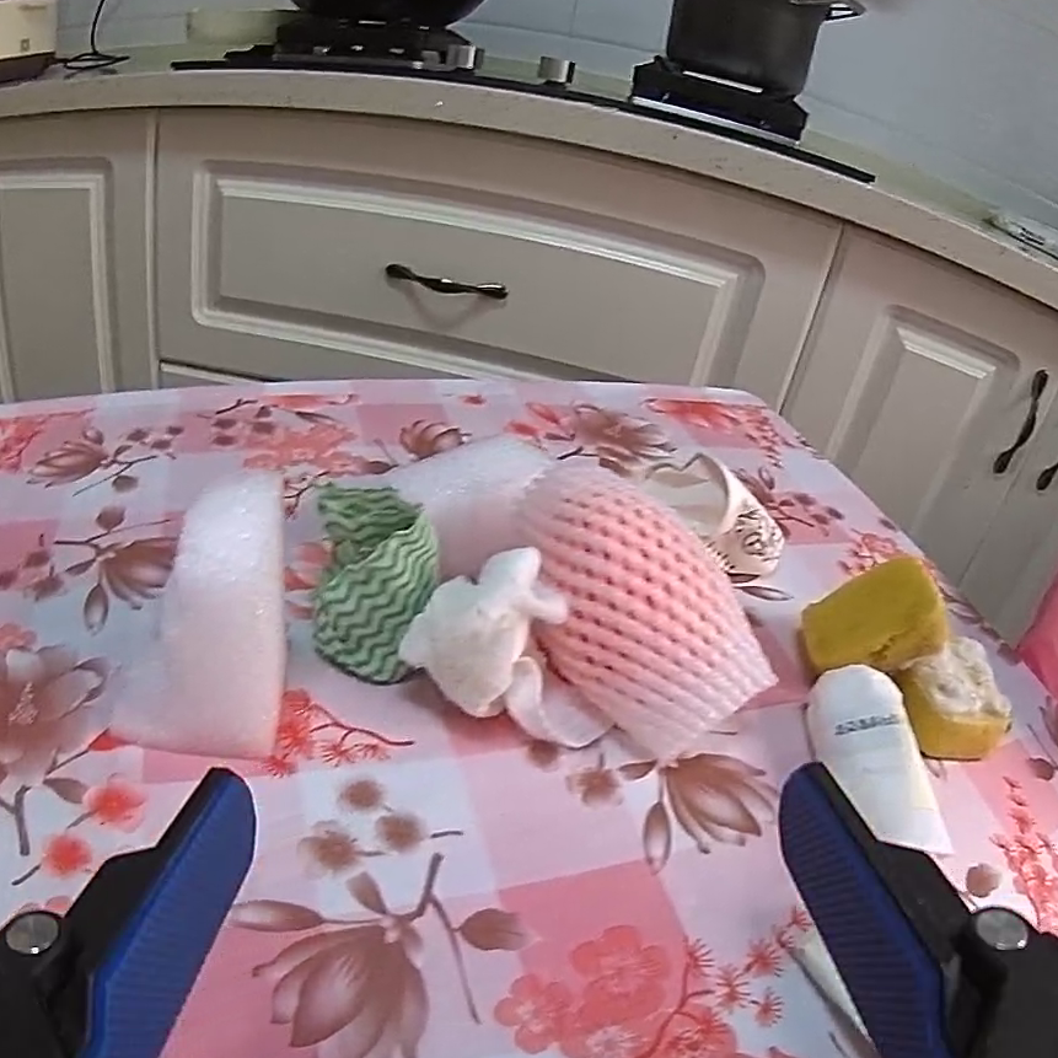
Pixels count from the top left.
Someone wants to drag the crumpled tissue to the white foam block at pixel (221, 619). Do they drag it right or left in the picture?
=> left
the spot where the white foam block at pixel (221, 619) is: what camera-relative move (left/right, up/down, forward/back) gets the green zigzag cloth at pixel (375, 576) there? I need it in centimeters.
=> left 3.9 cm, down 1.3 cm, back 4.8 cm
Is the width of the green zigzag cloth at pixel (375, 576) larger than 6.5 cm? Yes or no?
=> no
